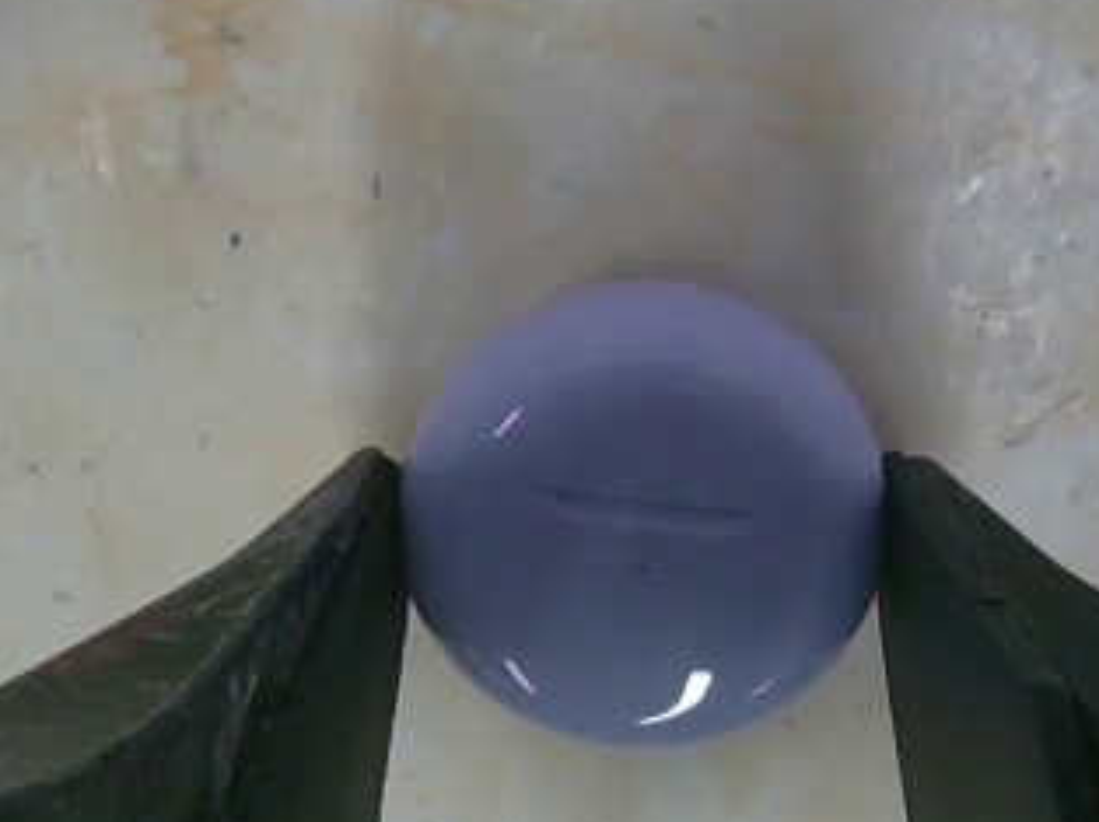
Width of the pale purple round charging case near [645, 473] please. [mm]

46

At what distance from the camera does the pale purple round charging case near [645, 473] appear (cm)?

12.7

